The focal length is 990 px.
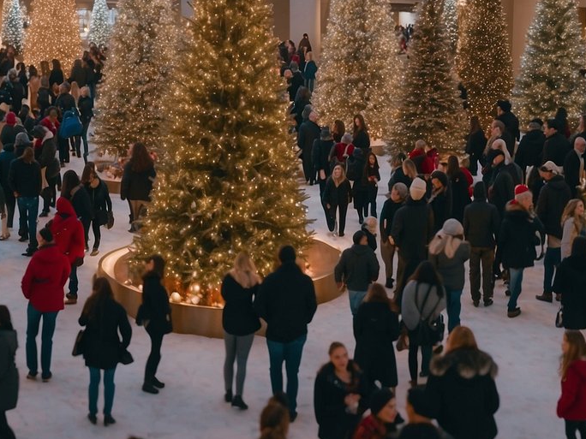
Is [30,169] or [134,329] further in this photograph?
[30,169]

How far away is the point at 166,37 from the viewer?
1902cm

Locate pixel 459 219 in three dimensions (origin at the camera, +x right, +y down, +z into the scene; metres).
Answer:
(2.13, 0.00, 12.96)

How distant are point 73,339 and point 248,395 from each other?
2337 mm

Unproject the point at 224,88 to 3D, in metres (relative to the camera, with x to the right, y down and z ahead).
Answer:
(-0.75, -1.45, 10.91)

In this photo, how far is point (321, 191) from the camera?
1494 cm

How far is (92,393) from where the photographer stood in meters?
8.39

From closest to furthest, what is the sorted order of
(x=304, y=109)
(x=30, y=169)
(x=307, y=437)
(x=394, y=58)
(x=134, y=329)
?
(x=307, y=437) → (x=134, y=329) → (x=30, y=169) → (x=304, y=109) → (x=394, y=58)

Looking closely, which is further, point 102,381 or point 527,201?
point 527,201

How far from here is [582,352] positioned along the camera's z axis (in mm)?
7189

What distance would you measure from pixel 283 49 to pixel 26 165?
18.0 m

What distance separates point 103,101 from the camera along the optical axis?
18.8 meters

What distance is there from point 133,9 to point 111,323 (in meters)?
12.1

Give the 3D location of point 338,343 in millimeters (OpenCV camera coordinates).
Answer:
(300, 822, 6666)

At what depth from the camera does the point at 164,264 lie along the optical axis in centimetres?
1042

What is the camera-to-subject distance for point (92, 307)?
7.94m

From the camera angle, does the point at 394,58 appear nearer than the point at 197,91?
No

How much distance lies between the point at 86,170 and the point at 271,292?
4823 millimetres

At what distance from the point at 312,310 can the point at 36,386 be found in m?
2.78

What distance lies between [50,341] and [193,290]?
2213 millimetres

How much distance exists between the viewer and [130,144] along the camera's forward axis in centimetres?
1877

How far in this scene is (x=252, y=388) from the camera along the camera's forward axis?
9.37 metres

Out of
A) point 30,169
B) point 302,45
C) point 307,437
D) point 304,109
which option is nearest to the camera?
point 307,437
